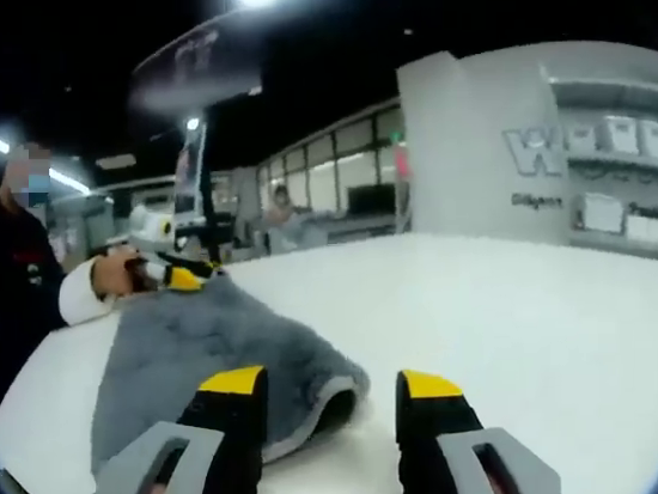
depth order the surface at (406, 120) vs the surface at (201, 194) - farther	the surface at (406, 120)
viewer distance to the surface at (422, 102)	2.39 metres
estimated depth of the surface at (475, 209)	2.28 metres
